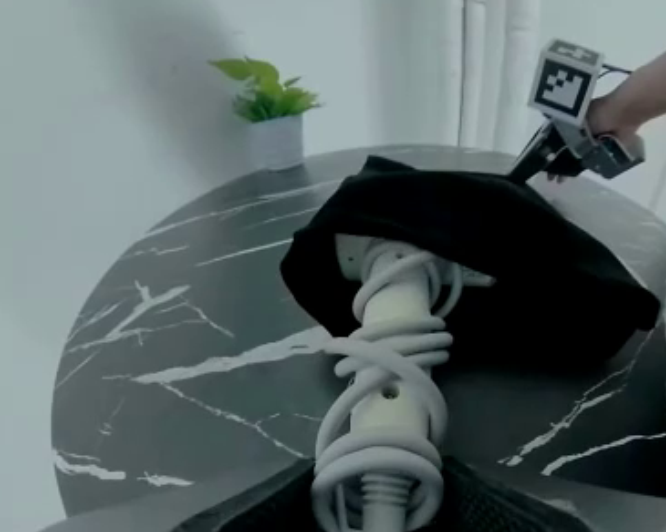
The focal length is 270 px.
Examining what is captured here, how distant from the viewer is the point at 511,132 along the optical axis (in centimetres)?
64.2

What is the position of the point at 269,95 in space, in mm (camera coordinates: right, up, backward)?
(-121, 320, -496)

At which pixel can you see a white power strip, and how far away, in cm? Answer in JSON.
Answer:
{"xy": [395, 305], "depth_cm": 10.1}

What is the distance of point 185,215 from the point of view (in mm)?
438

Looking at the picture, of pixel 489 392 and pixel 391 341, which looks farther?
pixel 489 392

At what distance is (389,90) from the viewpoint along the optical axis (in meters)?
0.929

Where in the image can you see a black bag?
[526,254]

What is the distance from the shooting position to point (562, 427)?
89 millimetres

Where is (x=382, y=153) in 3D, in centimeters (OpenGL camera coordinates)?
(10.0, 24.2, -58.2)

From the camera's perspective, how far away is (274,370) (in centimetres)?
15.2

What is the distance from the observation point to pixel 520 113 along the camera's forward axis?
616 mm

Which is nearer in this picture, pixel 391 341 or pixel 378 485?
pixel 378 485

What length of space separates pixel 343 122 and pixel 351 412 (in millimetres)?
905

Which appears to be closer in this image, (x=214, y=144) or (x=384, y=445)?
(x=384, y=445)

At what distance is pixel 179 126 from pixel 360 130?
0.626m

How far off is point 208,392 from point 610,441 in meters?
0.219

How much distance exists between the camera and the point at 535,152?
0.972ft

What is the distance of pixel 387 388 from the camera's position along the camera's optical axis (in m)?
0.086

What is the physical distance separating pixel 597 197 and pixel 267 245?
47.3 cm
